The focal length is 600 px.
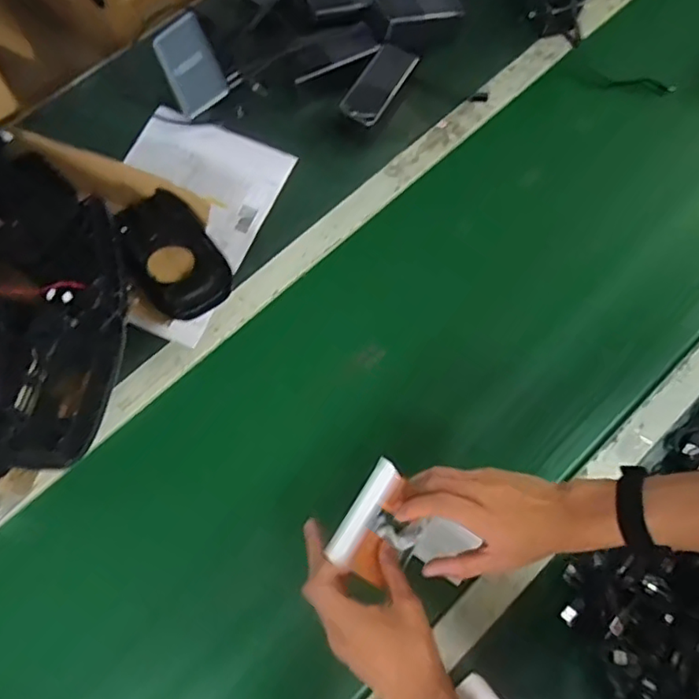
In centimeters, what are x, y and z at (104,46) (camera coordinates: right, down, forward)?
(-66.9, -82.8, 163.1)

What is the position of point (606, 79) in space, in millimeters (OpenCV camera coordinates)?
(368, -386, 855)

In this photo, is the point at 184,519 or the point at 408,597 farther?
the point at 184,519

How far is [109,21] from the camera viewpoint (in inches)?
58.33

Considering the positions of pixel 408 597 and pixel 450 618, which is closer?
pixel 408 597

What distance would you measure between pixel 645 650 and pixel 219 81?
0.82 m

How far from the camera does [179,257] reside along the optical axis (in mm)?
700

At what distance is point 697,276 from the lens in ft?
2.64

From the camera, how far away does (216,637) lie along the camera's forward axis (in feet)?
2.35

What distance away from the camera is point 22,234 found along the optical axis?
2.093ft

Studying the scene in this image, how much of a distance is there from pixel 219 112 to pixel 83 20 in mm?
1085

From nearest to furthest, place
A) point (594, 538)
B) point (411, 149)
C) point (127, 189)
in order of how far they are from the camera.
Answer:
point (594, 538) < point (127, 189) < point (411, 149)

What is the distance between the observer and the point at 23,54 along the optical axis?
1.44m

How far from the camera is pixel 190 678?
68.3 cm

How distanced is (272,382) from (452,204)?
35.2 cm

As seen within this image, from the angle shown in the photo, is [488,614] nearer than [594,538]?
No

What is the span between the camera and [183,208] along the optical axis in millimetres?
692

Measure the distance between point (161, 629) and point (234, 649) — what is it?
0.09 m

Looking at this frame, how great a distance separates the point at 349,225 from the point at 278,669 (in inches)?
21.69

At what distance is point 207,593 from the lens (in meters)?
0.74

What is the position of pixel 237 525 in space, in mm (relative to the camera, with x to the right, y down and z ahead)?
(-147, 231, 785)

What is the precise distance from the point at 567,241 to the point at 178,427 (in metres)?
0.60

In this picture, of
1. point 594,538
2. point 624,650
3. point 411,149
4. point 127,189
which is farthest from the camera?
point 411,149
